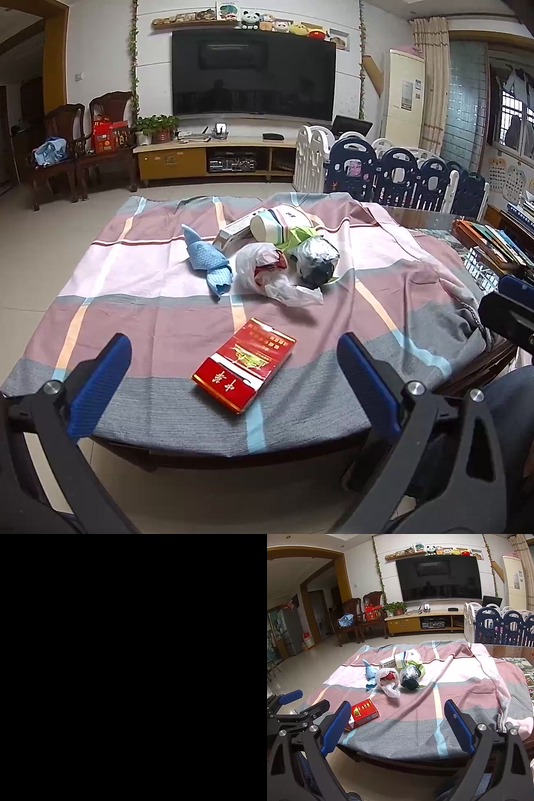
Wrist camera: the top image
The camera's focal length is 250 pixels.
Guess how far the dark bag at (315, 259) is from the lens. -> About 0.327 metres.
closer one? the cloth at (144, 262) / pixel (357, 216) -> The cloth at (144, 262).
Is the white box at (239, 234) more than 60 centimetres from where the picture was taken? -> No.
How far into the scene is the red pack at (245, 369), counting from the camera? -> About 0.214 metres.
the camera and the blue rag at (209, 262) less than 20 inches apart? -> Yes.
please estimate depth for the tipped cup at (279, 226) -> About 0.388 metres.
